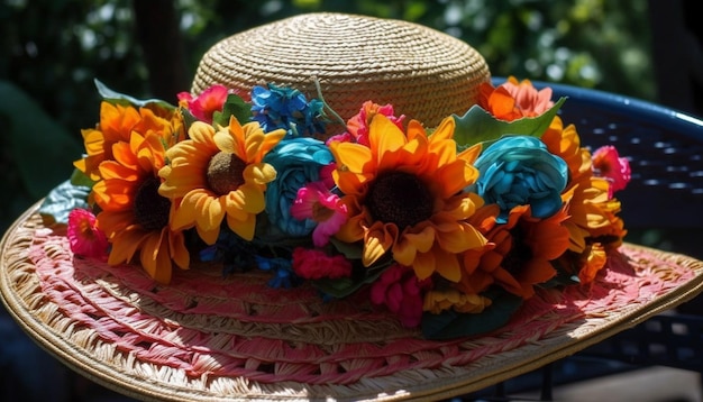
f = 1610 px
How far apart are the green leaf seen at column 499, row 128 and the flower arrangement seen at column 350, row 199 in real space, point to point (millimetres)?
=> 102 mm
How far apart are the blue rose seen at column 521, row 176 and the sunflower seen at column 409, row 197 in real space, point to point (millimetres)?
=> 66 mm
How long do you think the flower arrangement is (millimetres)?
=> 317 mm
